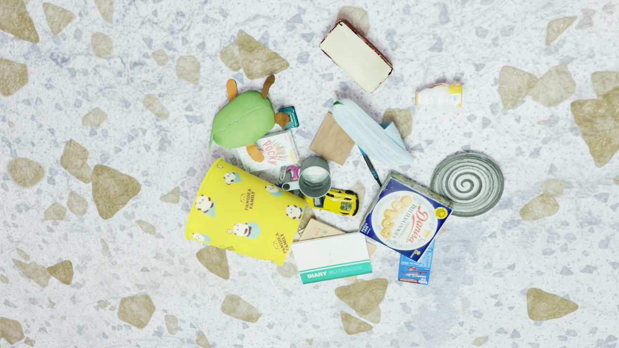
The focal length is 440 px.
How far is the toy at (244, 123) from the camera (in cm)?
111.8
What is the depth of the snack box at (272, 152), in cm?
116.9
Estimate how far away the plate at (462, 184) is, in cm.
111.9
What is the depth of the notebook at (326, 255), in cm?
126.2
